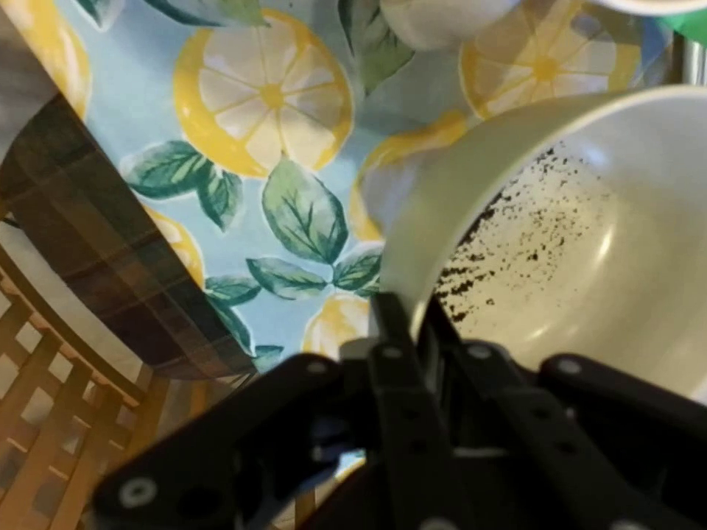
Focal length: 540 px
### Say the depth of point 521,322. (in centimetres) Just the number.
24.3

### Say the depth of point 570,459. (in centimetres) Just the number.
8.8

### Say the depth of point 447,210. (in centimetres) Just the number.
16.1

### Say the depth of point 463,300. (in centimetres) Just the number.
22.9

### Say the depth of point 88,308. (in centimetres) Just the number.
62.5

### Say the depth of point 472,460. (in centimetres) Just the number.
9.6

